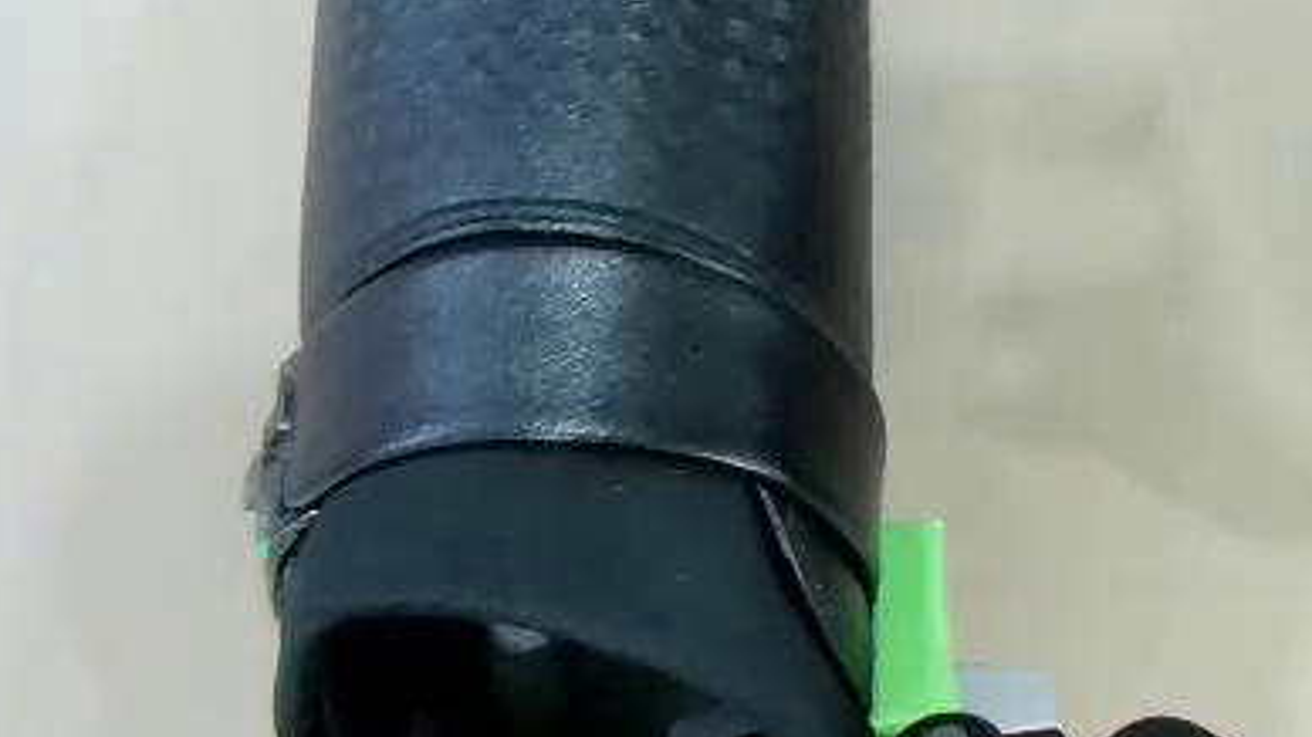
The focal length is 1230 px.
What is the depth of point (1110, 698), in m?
0.22
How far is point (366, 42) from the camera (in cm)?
13.4
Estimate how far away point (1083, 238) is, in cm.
20.9
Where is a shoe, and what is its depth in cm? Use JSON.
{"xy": [573, 468], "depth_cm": 11.1}
